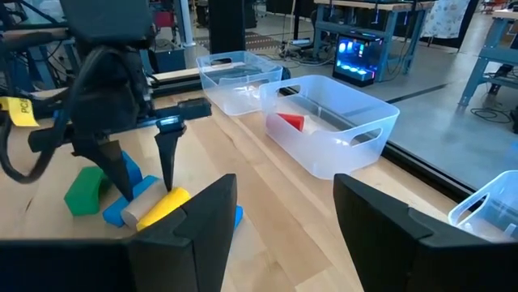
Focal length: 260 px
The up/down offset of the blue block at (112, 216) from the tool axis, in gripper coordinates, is 124 mm down.
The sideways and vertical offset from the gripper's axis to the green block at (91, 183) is 219 mm to the left and 102 mm down.
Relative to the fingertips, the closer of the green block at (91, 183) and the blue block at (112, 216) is the blue block.
